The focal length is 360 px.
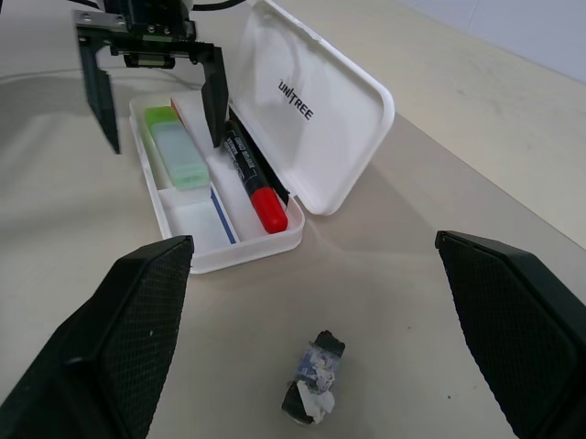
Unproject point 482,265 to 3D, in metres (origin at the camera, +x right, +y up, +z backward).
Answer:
(0.043, -0.010, -0.080)

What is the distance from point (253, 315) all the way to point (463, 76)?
18.92 inches

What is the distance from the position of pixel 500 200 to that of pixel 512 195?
19mm

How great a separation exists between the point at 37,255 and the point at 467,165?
1.121 ft

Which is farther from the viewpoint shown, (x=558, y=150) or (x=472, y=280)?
(x=558, y=150)

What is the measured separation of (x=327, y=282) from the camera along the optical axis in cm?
21.5

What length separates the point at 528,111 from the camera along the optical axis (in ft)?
1.425

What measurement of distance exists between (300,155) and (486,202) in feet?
0.527

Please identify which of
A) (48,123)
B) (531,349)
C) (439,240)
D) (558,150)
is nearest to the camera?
(531,349)

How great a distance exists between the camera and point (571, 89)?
498mm

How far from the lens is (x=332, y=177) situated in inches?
8.73

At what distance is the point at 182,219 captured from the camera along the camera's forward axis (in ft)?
0.784

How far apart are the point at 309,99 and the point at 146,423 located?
218 millimetres

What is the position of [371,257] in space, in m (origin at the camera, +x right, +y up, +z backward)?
(0.054, -0.024, -0.233)

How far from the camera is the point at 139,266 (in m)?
0.072

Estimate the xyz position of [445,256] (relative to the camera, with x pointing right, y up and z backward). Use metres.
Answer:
(0.043, -0.010, -0.098)

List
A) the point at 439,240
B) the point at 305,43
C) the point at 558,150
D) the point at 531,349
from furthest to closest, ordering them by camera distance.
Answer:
the point at 558,150 → the point at 305,43 → the point at 439,240 → the point at 531,349

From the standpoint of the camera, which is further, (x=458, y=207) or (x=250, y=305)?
(x=458, y=207)

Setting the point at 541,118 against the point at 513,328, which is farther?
the point at 541,118

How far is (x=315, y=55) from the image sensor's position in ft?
0.793

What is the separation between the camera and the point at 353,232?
0.249 meters

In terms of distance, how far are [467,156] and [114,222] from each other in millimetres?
311

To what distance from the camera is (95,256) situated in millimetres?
211
